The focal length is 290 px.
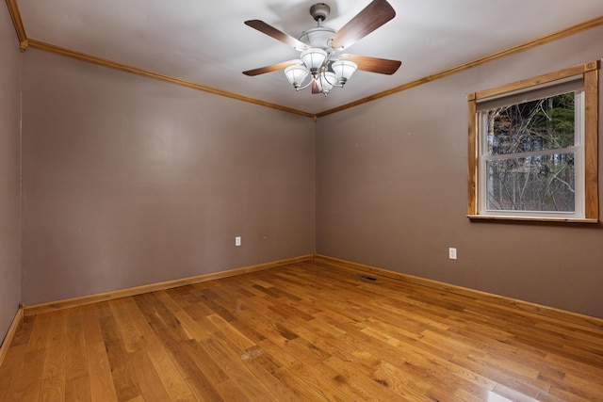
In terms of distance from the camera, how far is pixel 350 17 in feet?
7.19

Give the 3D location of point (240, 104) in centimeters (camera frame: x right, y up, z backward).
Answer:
(-82, 130, -388)

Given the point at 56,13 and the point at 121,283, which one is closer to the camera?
the point at 56,13

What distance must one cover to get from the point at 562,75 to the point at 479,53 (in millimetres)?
697

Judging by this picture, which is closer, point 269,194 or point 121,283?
point 121,283

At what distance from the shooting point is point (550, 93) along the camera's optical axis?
2.49m

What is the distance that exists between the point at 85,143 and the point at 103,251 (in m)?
1.07

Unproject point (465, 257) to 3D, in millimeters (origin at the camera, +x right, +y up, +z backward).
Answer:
(1707, -587, -2973)

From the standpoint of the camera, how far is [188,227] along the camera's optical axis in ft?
11.2

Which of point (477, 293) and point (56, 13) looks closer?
point (56, 13)

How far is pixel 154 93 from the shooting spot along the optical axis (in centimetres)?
316

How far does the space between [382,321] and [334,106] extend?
3103 mm

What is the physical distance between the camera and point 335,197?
4363 millimetres

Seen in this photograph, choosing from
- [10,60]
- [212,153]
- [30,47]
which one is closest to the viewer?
[10,60]

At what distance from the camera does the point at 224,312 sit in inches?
101

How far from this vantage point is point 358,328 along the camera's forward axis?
7.33 ft

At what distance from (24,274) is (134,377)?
1726 mm

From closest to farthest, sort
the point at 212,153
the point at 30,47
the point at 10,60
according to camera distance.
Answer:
the point at 10,60 → the point at 30,47 → the point at 212,153

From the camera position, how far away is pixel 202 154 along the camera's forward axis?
3.53 m

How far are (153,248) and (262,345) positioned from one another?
1.88 meters

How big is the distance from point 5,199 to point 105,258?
1050 mm

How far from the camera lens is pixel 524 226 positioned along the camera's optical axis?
260 centimetres

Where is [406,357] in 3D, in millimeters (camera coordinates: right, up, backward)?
(668, -994, -1819)
